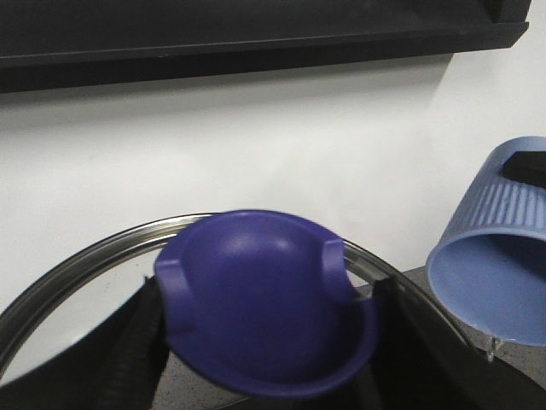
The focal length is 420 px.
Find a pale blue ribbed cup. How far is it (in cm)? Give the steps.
Position in the image: (486, 266)
Endpoints: (486, 161), (486, 332)
Size in pixels = 332 - 161 = 171 px
Real size ≈ 9.9 cm
Distance = focal length · real size / size in pixels = 420 · 9.9 / 171 = 24.3 cm
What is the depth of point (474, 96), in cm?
48.0
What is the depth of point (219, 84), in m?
0.361
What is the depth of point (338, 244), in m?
0.124
